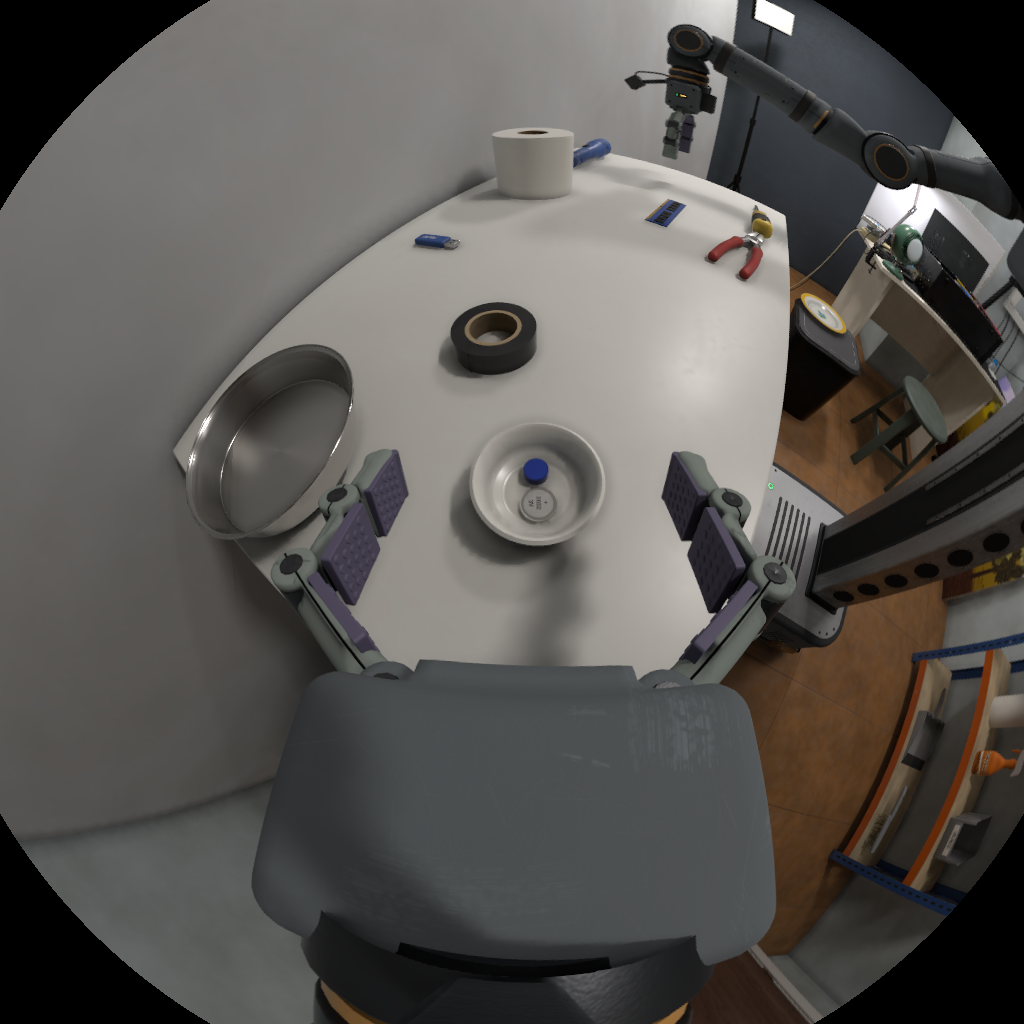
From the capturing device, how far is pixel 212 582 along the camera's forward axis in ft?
1.21

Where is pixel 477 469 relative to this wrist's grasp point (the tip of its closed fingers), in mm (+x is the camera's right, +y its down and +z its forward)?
(-27, -6, 46)

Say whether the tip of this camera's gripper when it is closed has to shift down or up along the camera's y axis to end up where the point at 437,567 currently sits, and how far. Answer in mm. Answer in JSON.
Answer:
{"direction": "down", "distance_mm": 47}

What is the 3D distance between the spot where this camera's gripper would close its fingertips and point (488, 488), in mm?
60

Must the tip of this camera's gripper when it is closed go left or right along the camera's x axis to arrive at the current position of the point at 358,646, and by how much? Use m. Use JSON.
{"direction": "left", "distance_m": 0.043}

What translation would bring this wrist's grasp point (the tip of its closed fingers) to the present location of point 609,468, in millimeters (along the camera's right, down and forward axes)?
(49, -10, 69)

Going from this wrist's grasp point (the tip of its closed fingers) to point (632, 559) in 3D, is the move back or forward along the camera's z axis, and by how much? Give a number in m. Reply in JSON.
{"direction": "forward", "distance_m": 0.049}

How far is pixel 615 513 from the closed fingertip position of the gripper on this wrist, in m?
0.08

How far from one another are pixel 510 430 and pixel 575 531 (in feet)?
0.22

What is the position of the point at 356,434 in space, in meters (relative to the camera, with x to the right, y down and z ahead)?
(-0.101, -0.050, 0.213)

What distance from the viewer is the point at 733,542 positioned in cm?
8.8

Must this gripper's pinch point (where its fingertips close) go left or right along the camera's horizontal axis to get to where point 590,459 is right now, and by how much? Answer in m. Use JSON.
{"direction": "right", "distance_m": 0.033}

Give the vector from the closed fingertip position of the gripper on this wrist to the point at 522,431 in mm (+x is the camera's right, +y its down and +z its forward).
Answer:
(-3, -28, 55)

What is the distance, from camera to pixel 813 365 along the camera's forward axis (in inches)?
34.40

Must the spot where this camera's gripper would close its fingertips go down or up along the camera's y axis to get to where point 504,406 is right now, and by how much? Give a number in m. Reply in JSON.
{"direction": "up", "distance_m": 0.053}

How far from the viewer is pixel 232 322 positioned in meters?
0.25

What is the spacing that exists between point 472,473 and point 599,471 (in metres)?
0.07

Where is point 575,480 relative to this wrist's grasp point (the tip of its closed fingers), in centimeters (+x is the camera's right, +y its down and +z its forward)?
(2.6, -0.1, 5.8)

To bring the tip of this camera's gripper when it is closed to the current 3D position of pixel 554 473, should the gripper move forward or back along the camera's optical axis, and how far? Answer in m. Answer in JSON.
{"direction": "forward", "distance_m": 0.062}

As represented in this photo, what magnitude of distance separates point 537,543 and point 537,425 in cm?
6.6
